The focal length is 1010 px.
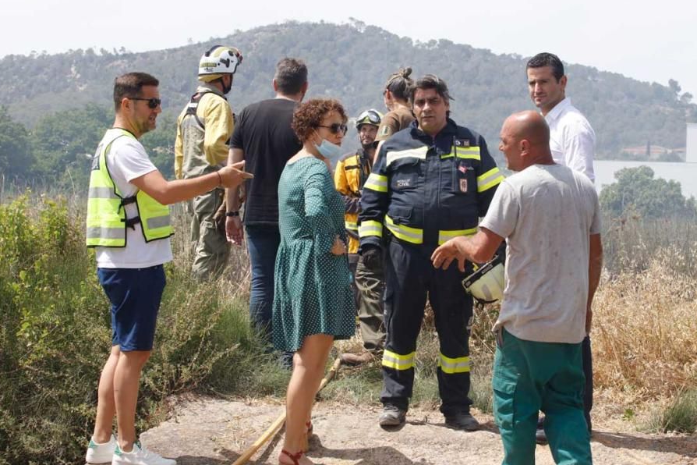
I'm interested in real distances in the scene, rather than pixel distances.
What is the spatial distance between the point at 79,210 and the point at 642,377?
5743 millimetres

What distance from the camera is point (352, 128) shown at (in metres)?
74.6

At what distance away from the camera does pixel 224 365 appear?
735 cm

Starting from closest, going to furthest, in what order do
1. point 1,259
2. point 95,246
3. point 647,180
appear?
point 95,246 → point 1,259 → point 647,180

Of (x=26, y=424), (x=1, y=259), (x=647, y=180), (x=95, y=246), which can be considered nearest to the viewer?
(x=95, y=246)

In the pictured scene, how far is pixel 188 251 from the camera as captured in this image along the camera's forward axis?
30.0 ft

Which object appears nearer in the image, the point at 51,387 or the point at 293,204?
the point at 293,204

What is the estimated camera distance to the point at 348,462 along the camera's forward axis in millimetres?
6030

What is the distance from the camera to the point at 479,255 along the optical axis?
4.61m

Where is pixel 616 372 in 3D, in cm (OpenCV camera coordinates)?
(198, 103, 749)

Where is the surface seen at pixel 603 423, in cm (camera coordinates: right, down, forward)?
(171, 128, 680)

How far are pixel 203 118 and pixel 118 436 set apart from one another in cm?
315

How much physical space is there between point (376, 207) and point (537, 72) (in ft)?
4.21

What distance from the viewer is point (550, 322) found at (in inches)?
179

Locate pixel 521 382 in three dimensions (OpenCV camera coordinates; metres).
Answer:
(0.79, 0.68, 4.62)

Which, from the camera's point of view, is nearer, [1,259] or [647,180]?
[1,259]

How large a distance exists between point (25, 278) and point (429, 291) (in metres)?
3.29

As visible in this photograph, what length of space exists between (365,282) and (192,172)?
5.39 feet

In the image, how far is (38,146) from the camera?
42198 mm

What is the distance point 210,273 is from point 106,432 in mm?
2771

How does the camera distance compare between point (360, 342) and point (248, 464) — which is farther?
point (360, 342)

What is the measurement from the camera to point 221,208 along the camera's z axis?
804 centimetres

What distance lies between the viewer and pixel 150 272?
5357 mm
